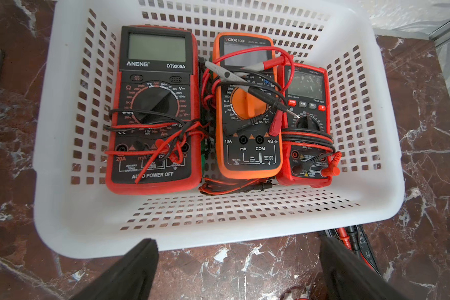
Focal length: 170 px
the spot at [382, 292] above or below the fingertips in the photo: Below
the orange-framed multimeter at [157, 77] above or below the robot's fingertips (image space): Above
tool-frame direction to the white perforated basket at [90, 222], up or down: Down
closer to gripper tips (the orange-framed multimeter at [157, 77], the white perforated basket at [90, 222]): The white perforated basket
